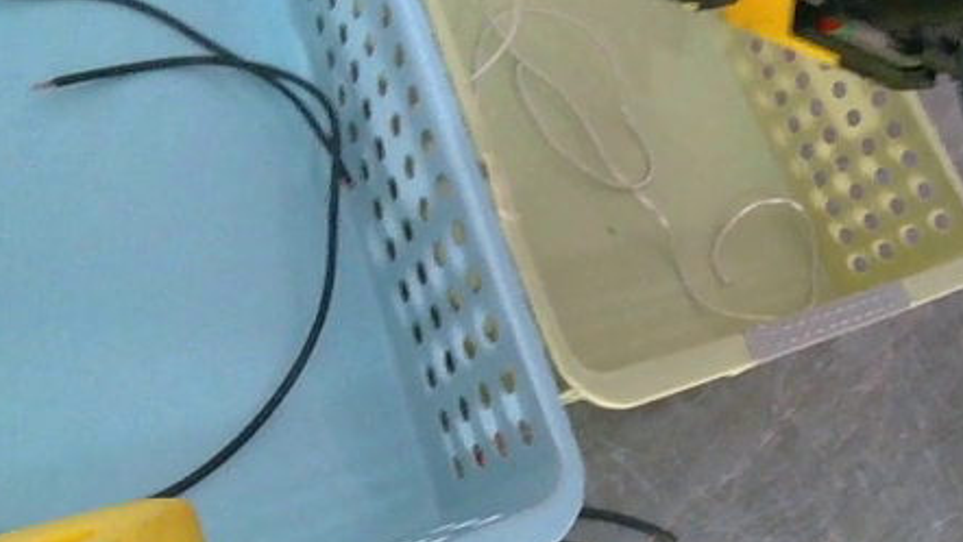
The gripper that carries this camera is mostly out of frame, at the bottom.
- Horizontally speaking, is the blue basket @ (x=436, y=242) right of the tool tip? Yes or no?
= No.
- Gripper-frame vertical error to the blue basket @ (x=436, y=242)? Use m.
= down by 0.046
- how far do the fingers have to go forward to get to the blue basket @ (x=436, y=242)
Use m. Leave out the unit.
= 0.160
